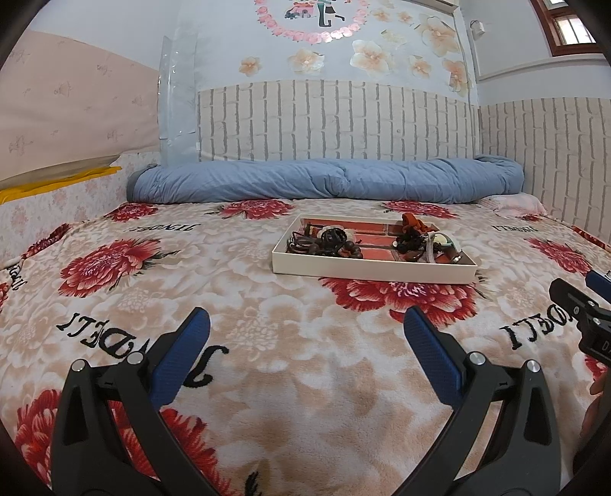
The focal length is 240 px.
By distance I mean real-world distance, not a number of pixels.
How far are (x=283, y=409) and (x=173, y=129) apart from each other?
152.0 centimetres

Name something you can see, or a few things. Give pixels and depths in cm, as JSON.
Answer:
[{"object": "jewelry tray", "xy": [372, 269], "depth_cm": 32.9}]

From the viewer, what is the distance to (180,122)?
1.15 metres

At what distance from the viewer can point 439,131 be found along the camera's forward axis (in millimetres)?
1189

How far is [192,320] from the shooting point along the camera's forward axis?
9.0cm

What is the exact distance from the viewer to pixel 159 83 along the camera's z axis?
0.97 m

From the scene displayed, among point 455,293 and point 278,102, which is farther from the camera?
point 278,102

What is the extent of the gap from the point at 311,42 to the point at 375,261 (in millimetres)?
1381

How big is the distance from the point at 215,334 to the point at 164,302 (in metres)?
0.10

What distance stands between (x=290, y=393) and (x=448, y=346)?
14.5 cm

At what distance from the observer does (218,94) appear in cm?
111.7

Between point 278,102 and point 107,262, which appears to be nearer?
point 107,262

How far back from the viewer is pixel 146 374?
54 mm

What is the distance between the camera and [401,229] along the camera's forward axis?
0.53 metres

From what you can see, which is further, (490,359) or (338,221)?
(338,221)

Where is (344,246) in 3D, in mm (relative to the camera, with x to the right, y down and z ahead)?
(70, 7, 420)

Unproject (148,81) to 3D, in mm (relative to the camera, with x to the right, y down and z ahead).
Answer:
(-885, -913, 867)

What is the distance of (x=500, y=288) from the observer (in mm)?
292
